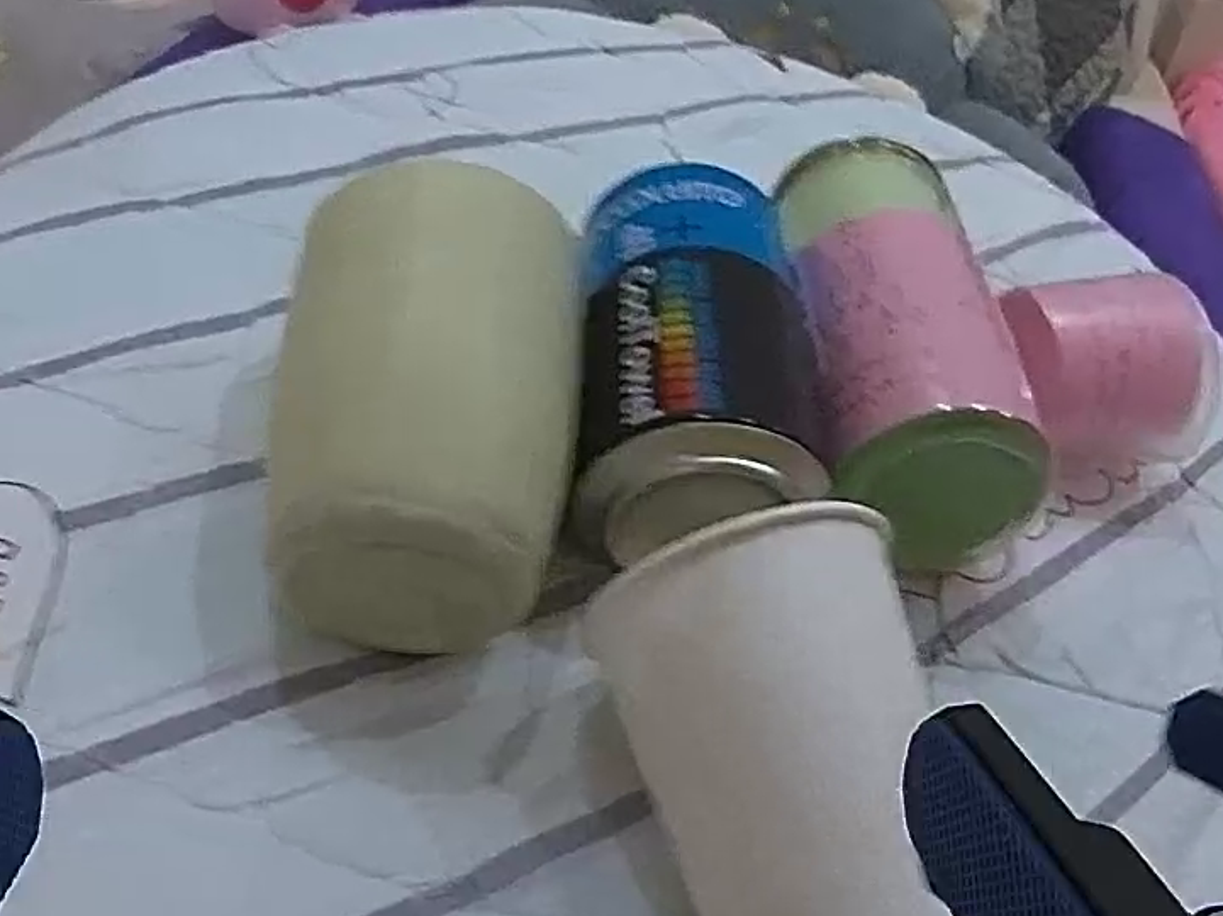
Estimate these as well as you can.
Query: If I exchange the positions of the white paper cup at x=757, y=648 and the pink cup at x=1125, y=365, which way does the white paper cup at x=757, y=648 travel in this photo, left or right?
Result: right
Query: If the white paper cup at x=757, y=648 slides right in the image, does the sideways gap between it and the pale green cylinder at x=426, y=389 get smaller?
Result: no
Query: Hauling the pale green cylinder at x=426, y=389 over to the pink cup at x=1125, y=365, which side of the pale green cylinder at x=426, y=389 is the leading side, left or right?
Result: right
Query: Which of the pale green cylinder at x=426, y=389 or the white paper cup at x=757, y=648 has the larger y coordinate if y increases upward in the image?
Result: the pale green cylinder
